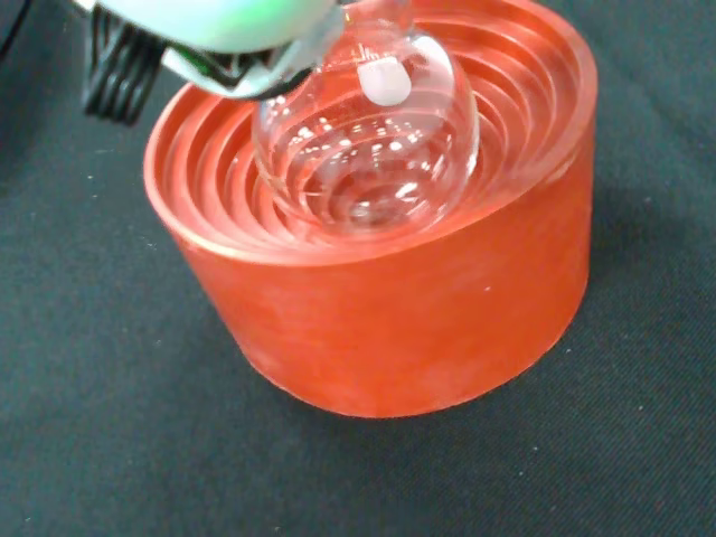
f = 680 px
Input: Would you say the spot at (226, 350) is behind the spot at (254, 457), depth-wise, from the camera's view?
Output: Yes.
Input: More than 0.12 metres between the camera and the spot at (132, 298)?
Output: Yes.
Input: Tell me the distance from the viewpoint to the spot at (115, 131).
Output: 0.258 metres.
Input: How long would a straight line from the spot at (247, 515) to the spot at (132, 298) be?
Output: 0.078 metres.
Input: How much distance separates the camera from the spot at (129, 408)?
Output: 0.165 metres.
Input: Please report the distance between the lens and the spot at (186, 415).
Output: 0.160 metres.
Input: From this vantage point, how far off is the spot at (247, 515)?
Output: 0.139 metres.
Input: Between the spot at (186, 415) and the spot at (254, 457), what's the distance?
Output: 0.022 metres.
